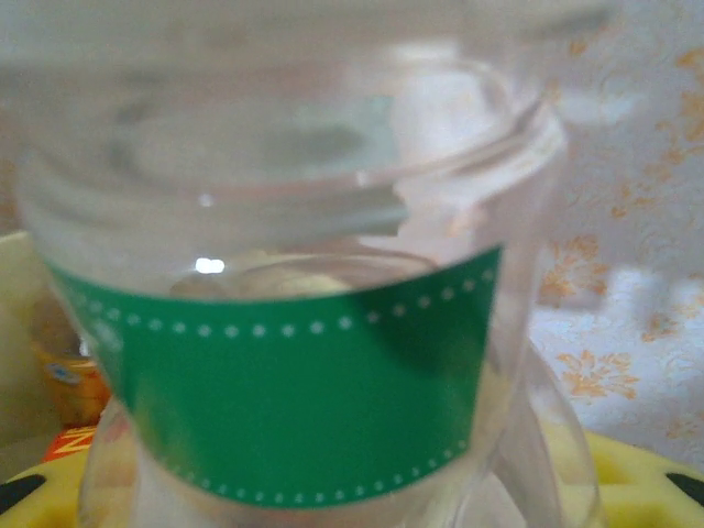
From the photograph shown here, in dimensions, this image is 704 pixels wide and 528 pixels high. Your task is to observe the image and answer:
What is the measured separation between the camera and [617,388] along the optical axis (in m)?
0.303

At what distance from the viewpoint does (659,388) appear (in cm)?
29.1

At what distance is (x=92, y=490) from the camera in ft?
0.214

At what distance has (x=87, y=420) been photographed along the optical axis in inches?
9.42

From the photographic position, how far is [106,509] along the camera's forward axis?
0.197 ft

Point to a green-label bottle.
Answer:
[287,418]

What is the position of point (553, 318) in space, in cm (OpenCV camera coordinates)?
(13.9, 3.6, 28.8)

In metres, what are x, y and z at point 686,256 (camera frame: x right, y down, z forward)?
(0.188, -0.005, 0.237)

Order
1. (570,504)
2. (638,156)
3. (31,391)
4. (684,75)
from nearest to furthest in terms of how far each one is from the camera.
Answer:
(570,504) < (684,75) < (638,156) < (31,391)

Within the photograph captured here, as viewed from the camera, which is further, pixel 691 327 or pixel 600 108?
pixel 691 327

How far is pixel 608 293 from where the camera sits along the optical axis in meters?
0.266

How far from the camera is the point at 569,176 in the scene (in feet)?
0.772

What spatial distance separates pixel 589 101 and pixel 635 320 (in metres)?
0.143

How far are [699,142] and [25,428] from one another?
1.273 feet

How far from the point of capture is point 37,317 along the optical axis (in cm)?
22.1

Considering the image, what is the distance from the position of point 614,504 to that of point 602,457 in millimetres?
11

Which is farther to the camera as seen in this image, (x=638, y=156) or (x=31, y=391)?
(x=31, y=391)

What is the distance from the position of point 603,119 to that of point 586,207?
0.049m
